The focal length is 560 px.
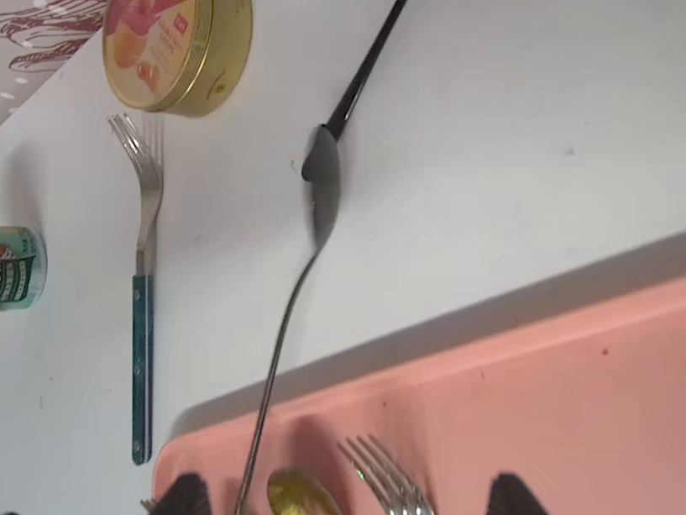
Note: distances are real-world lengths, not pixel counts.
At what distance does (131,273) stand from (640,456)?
325 millimetres

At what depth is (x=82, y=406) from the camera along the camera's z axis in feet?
1.456

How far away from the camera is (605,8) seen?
207mm

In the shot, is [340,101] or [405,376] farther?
[340,101]

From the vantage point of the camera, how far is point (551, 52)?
0.220 meters

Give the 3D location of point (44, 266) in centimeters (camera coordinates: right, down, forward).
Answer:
(-24.9, 0.5, 47.7)

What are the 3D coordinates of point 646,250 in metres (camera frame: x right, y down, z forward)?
(0.109, -0.003, 0.204)

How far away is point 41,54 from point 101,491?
1.096 ft

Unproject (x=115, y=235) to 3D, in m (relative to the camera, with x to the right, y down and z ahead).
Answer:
(-0.166, -0.017, 0.415)

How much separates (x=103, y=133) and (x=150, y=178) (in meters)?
0.073

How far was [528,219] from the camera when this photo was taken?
230 mm

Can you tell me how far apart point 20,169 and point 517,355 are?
0.471 metres

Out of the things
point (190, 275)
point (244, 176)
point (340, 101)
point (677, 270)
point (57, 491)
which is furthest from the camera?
point (57, 491)

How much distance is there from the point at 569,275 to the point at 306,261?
0.135m

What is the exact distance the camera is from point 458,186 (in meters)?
0.248

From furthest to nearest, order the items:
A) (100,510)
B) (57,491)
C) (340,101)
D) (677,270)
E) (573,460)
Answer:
(57,491)
(100,510)
(340,101)
(573,460)
(677,270)

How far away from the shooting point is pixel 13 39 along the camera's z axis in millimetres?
452

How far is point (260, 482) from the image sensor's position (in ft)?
1.065

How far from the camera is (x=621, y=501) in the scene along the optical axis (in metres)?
0.213

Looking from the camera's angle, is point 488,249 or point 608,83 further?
point 488,249

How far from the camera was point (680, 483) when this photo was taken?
0.662 ft

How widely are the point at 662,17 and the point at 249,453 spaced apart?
27.9 centimetres
